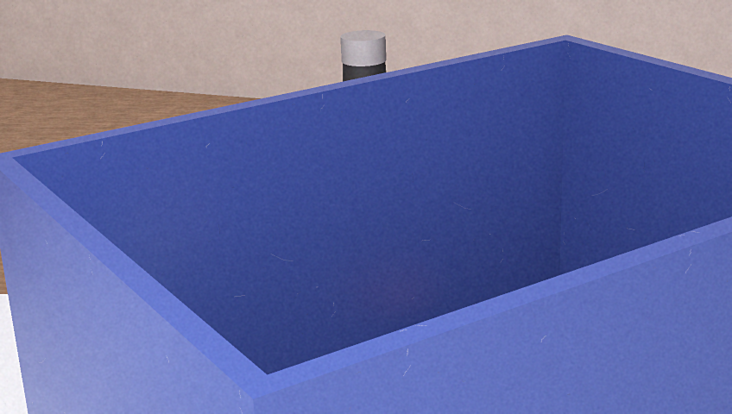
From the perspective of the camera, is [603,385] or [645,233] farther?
[645,233]

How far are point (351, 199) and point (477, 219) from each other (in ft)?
0.349

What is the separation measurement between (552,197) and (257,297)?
236 millimetres

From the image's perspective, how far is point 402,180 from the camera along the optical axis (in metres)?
0.752

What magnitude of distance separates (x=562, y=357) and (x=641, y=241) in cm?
34.6

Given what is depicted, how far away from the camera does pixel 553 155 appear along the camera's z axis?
81.9 cm

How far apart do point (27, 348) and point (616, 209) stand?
0.391 m

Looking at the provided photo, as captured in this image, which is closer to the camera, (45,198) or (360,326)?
(45,198)

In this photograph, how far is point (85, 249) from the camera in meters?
0.494

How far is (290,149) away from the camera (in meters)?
0.699

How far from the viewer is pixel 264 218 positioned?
0.704 metres

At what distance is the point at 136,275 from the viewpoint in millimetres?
466

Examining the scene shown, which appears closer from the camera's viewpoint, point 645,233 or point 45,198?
point 45,198

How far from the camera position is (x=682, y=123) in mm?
721

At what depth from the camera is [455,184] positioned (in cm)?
77.8

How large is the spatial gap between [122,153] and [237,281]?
0.372 ft

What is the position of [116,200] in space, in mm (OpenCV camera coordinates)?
(-137, -4, 647)

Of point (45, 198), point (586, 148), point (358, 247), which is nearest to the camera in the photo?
point (45, 198)

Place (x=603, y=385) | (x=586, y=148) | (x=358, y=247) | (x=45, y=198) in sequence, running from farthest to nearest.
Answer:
(x=586, y=148) → (x=358, y=247) → (x=45, y=198) → (x=603, y=385)

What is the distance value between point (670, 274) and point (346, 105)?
29.0cm

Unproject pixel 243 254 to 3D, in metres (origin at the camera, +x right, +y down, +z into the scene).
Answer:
(-0.073, 0.029, 0.703)

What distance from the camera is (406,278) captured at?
77.8cm

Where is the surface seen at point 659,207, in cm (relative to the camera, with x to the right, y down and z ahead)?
(18.8, 0.0, 75.5)
